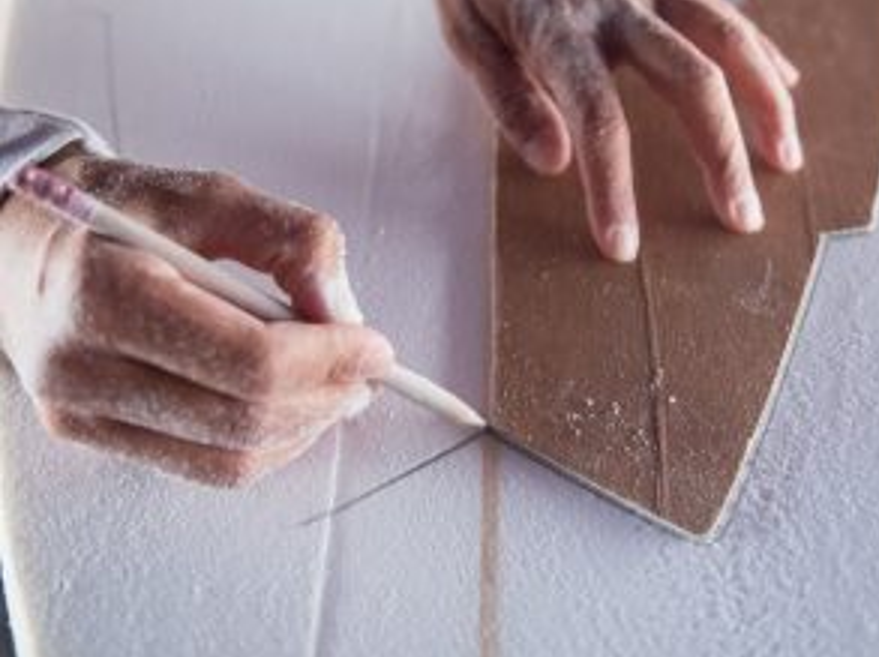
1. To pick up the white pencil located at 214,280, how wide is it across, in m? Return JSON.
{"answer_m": 0.008}
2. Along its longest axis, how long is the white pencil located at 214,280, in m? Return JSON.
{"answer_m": 0.166}
